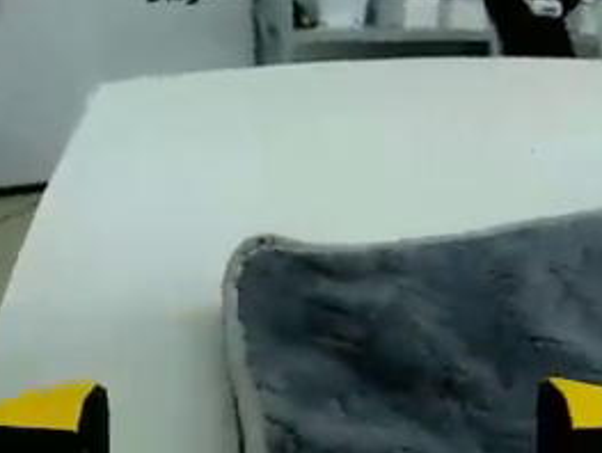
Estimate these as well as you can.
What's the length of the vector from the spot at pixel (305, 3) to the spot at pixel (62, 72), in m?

~1.301 metres

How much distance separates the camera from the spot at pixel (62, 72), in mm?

Somewhere near 2162 millimetres.

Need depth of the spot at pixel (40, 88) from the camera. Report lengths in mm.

I'd say 2137 millimetres.

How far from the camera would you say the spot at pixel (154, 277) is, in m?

It's 0.285 metres away.

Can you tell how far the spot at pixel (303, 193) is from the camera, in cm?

I'd say 39.0 centimetres.

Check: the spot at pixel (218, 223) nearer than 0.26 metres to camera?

nope

